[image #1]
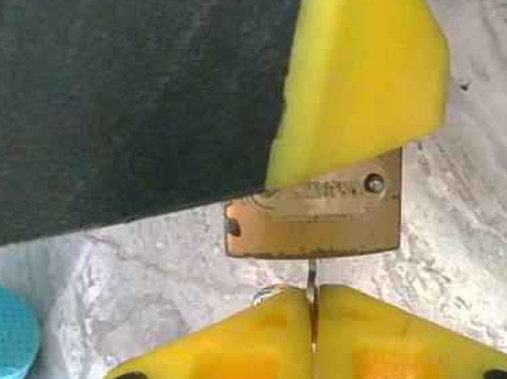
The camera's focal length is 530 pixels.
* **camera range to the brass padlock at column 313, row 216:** 0.084 m.
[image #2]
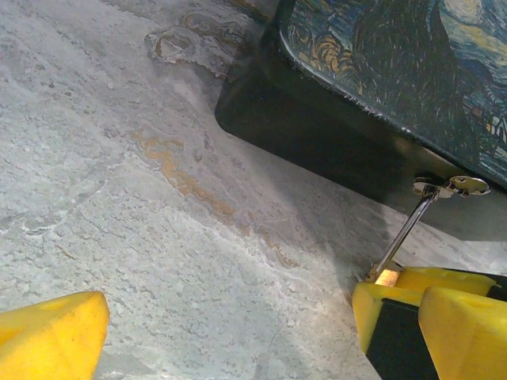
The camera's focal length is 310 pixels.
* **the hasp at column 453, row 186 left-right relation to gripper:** Right.
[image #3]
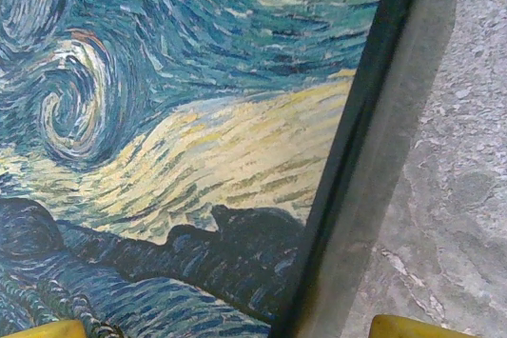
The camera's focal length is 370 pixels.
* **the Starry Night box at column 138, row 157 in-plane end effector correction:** 0.021 m left; 0.044 m up.
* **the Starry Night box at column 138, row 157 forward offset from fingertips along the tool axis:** 0.011 m.
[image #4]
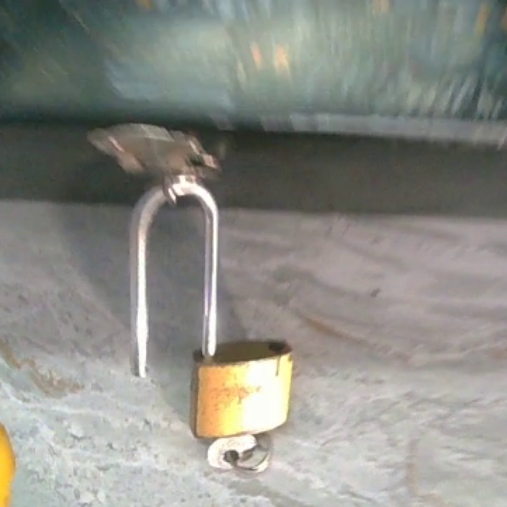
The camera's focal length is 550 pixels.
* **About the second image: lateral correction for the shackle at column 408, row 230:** Right.
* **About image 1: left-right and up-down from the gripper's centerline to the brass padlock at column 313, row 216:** 0.001 m left; 0.021 m up.
